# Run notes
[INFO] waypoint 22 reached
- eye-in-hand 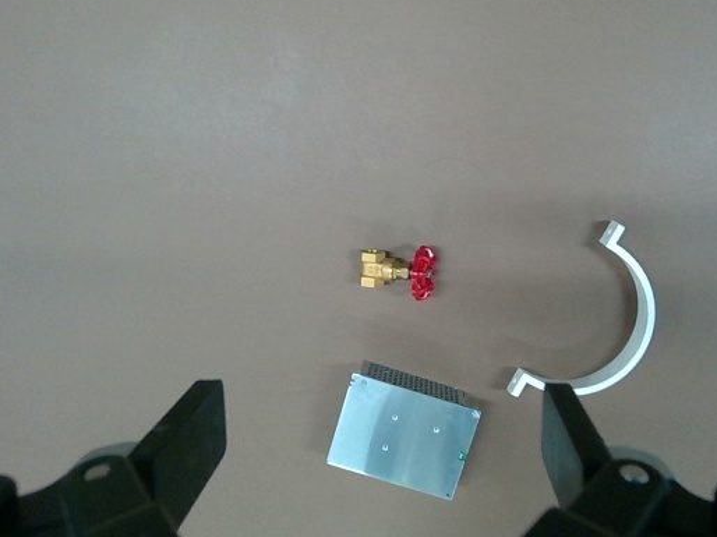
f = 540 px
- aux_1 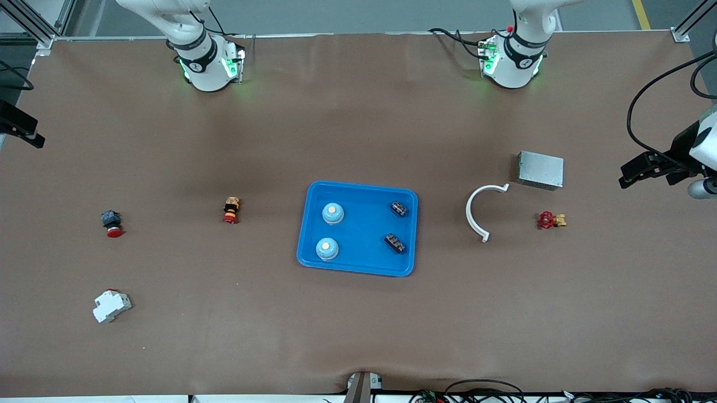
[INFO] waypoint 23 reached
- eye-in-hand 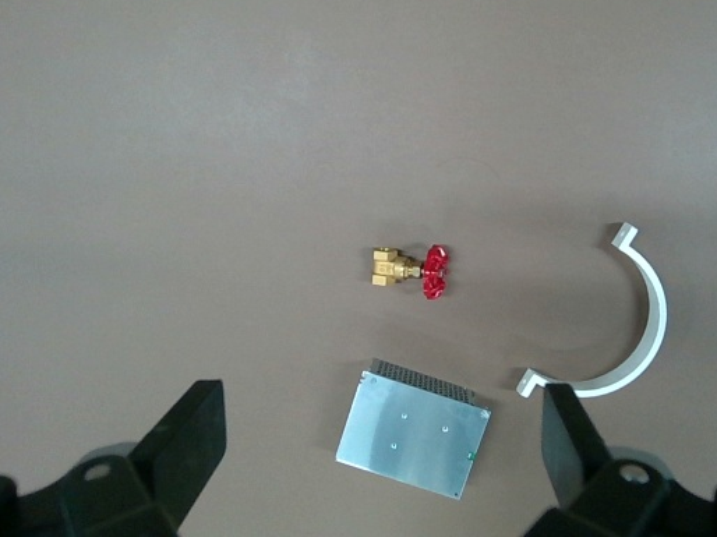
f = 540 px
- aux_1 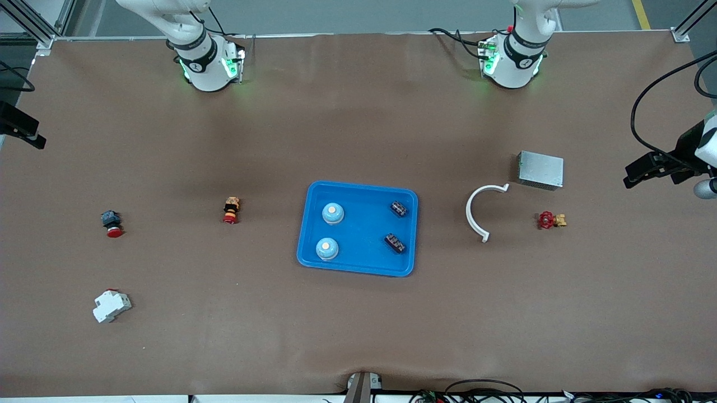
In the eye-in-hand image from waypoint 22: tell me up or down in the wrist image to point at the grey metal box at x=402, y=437 down
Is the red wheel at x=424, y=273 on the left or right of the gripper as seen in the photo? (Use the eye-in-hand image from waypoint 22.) right
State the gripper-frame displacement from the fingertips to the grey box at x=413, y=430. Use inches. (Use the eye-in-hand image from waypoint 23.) right: 0.2, down: 7.3, forward: 13.6
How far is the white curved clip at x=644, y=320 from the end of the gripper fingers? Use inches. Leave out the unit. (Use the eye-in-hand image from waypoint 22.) 17.0
